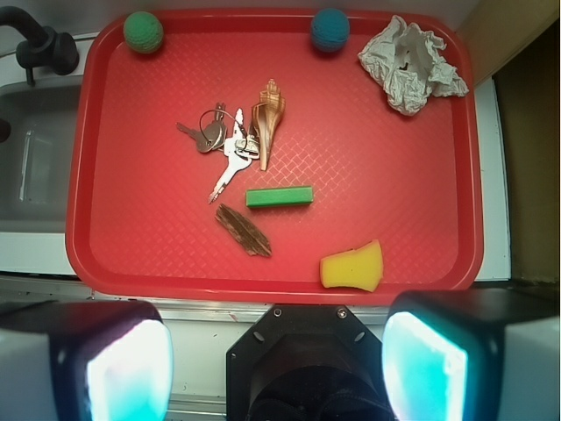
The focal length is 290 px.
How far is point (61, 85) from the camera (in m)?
0.320
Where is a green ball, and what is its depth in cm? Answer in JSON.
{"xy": [143, 31], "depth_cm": 28.6}
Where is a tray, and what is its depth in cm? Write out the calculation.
Pixel: (394, 174)
Opposite edges: (74, 151), (478, 160)
Span in pixels = sqrt((478 - 74)**2 + (160 - 151)**2) = 404 px
Real span ~ 41.9 cm
Depth = focal length * real span / span in pixels = 290 * 41.9 / 404 = 30.1 cm
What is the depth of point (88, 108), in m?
0.298
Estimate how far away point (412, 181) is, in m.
0.293
